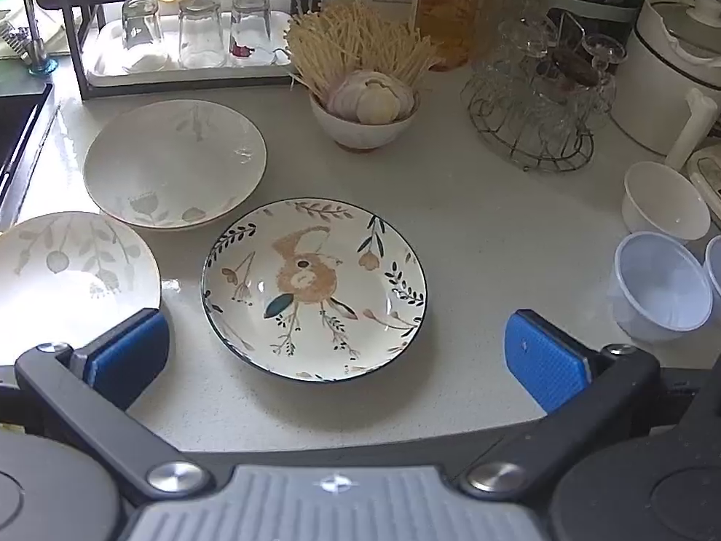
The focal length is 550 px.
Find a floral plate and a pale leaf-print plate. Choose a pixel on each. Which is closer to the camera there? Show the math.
Floral plate: at (314, 287), depth ≈ 47.1 cm
Pale leaf-print plate: at (174, 163), depth ≈ 56.2 cm
Compare the depths: 47.1 < 56.2
Closer: floral plate
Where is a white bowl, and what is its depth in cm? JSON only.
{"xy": [666, 202], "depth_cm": 58.3}
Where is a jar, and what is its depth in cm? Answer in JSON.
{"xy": [449, 1], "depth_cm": 69.1}
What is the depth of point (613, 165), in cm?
64.6
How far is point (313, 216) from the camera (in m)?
0.512
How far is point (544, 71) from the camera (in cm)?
56.0
